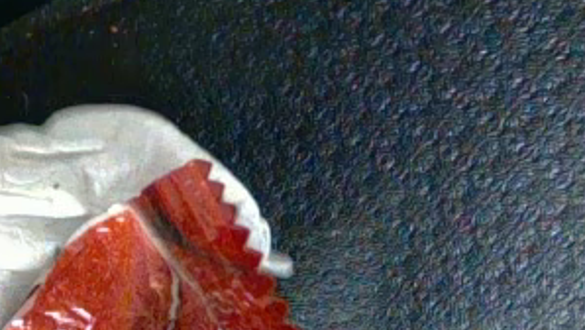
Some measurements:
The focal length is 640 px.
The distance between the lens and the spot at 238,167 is 10.2 cm.
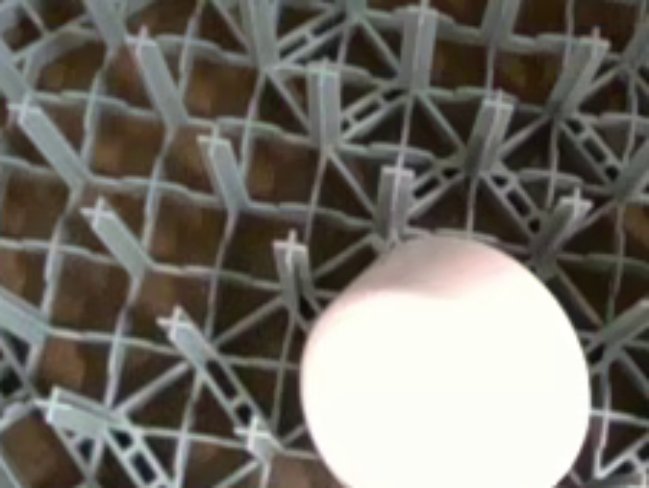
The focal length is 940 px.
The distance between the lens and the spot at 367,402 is 36.2 cm.
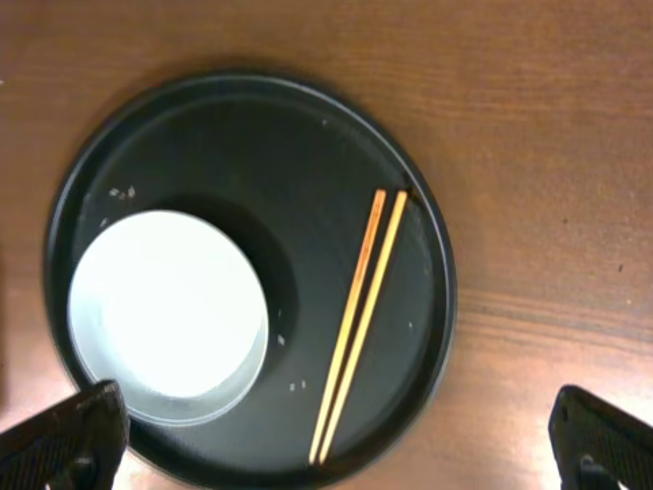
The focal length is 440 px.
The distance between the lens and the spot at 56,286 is 41.1 cm.
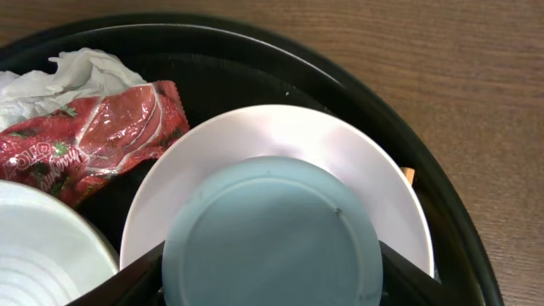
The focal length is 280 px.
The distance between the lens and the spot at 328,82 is 15.3 cm.
